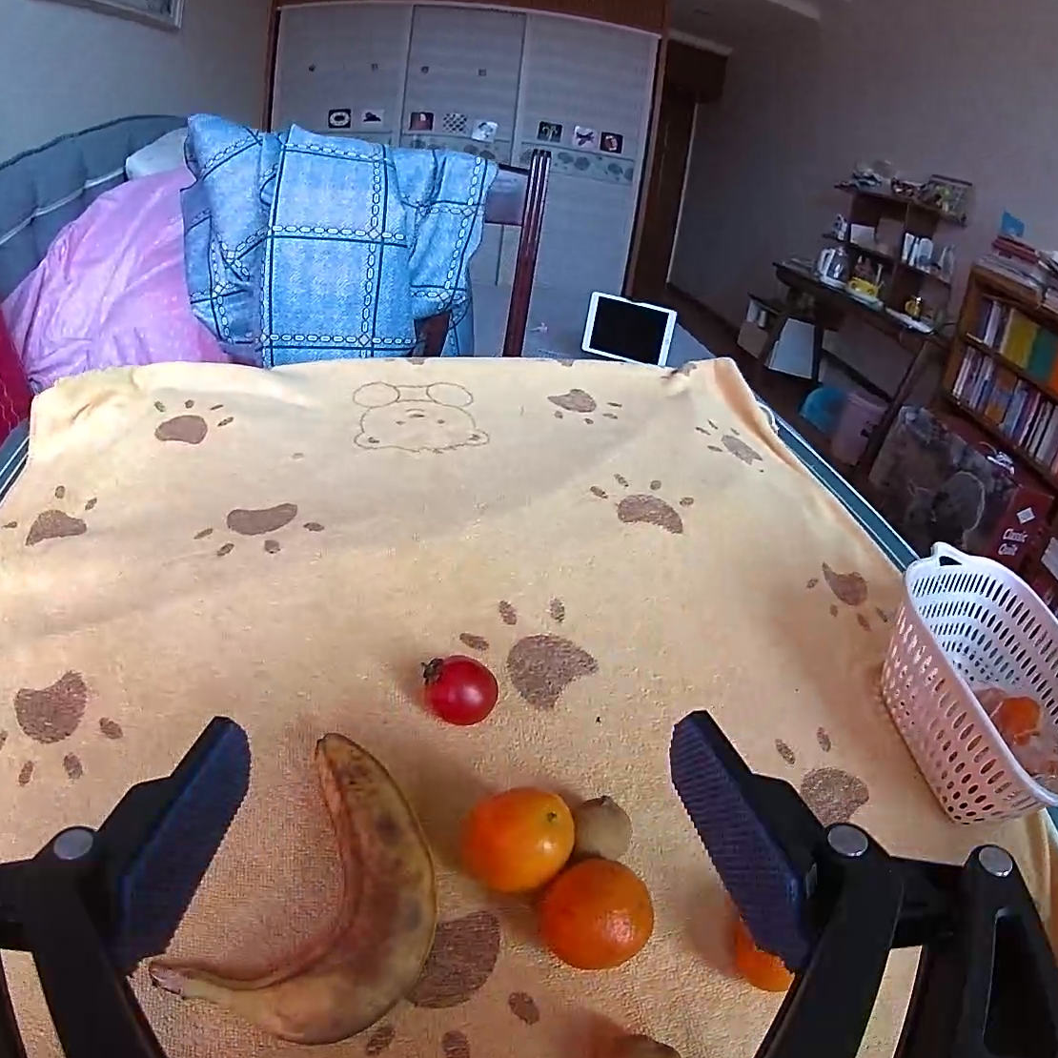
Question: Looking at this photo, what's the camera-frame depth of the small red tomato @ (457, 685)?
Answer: 9.1 in

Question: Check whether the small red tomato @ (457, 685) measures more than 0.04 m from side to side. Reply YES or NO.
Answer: NO

